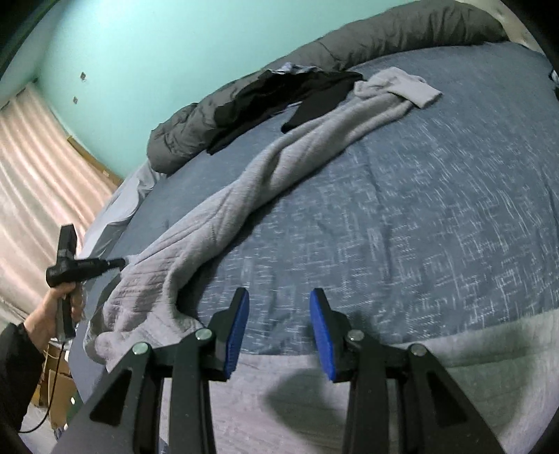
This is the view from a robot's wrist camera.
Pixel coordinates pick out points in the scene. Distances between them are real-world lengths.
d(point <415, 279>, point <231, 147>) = 59.8 centimeters.
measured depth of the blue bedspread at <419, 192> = 16.5 centimeters.
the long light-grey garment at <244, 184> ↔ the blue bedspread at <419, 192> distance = 19.6 centimeters.
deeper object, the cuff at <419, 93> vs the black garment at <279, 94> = The black garment.
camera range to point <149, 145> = 85.4 centimeters.
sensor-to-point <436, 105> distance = 21.5 centimeters.
